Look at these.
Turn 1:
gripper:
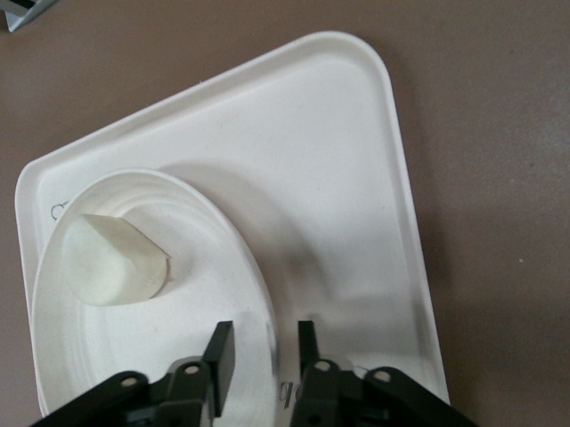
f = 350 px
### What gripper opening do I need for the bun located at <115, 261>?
approx. 6.0 cm

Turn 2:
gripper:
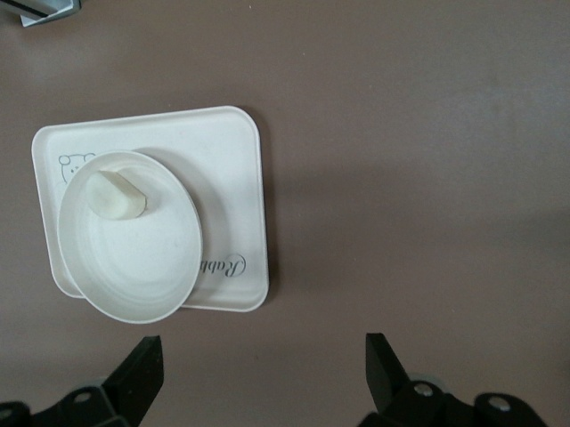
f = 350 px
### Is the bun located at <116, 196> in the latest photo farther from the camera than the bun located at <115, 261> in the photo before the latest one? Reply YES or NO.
YES

